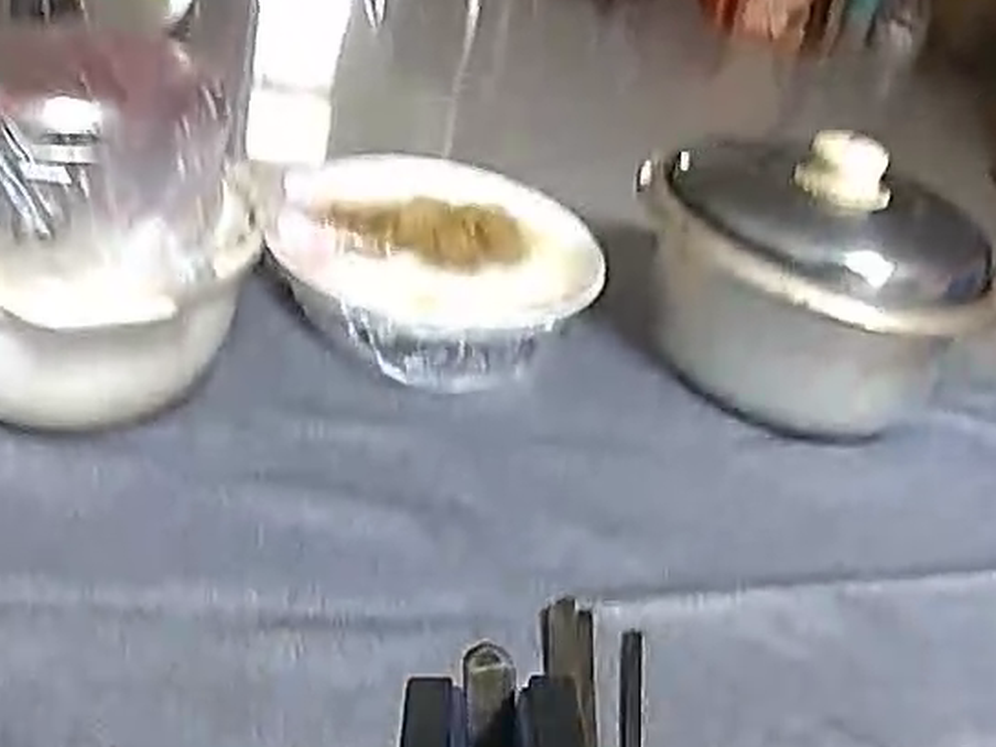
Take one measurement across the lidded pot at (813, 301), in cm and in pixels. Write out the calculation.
Real size ~ 16.4 cm
Opposite edges: (818, 134), (829, 438)
Size in the image = sqrt((829 - 818)**2 + (438 - 134)**2) = 304 px
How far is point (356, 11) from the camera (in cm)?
323.3
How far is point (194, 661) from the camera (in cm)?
39.1
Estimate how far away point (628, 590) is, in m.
0.47
